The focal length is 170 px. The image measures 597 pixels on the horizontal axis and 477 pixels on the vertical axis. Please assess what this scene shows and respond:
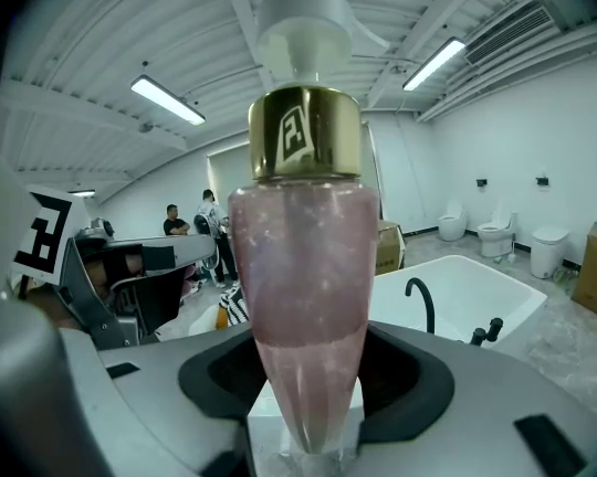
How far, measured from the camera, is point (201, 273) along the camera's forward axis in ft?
10.557

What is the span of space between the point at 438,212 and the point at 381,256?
2.271 meters

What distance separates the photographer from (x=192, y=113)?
61.16 inches

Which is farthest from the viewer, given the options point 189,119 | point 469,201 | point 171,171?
point 171,171

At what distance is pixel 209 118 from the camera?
2.209 metres

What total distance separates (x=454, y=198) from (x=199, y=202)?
201.19 inches

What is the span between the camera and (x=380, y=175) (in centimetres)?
286.5

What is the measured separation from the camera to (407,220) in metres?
2.925

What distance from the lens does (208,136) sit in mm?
2634

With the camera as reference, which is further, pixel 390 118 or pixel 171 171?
pixel 171 171

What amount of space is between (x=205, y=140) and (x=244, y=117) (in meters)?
0.851

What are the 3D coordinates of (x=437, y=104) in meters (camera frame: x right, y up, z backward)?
(2.245, 2.294, -1.776)

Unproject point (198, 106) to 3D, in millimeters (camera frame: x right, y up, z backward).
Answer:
(-1434, 1823, -1820)

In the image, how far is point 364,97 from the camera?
230.7cm

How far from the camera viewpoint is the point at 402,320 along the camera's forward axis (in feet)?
3.031

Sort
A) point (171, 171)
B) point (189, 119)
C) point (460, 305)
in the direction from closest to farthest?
point (460, 305) < point (189, 119) < point (171, 171)

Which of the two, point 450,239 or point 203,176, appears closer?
point 450,239

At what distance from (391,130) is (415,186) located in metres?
1.199

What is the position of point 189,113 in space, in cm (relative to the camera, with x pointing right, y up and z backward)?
(-130.5, 145.3, -152.9)

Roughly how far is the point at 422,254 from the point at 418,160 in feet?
6.360

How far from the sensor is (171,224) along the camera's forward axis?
2.645m

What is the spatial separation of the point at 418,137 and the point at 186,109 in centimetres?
386.5
